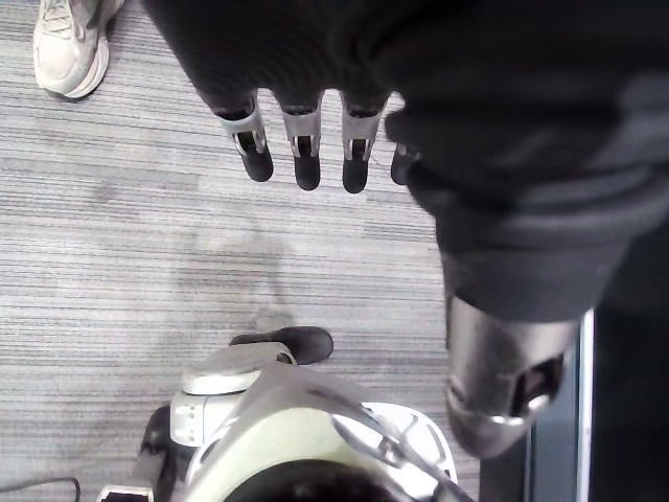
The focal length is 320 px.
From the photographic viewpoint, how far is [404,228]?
0.624 meters

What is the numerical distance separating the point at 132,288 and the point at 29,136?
0.298 meters

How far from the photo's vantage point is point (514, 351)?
7.7 cm

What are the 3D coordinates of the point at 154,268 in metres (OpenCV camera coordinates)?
(-0.324, 0.013, 0.543)

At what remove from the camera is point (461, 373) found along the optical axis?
0.289 feet

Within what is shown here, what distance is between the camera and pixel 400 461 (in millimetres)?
134

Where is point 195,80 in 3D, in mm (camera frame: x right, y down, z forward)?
(-42, -52, 90)

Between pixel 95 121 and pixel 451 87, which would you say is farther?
pixel 95 121

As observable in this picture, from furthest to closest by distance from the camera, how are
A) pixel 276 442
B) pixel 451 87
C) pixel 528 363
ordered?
pixel 276 442, pixel 528 363, pixel 451 87

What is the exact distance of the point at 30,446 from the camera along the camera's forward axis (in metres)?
0.505

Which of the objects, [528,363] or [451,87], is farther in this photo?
[528,363]

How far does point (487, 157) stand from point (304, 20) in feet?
0.149

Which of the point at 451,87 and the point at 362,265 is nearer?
the point at 451,87

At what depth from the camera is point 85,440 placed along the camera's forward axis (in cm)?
51.9

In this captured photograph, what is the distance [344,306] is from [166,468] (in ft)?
1.240

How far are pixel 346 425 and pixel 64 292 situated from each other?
0.601 meters

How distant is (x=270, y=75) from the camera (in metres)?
0.083

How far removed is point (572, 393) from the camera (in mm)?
507

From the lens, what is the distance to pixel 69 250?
20.60 inches

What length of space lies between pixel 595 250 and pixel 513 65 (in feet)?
0.124

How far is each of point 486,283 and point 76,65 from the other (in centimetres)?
71.0

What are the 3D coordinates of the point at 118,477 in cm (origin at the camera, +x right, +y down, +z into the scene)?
(-37.5, 36.1, 52.6)

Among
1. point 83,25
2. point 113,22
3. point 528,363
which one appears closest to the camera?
point 528,363
